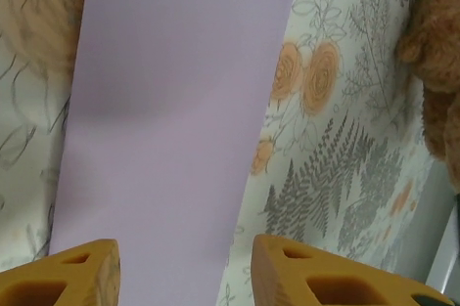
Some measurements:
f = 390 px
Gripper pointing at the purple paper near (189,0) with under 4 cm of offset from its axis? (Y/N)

N

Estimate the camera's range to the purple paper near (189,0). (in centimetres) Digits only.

11.8

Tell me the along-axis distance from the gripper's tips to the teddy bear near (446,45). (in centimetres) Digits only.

17.7

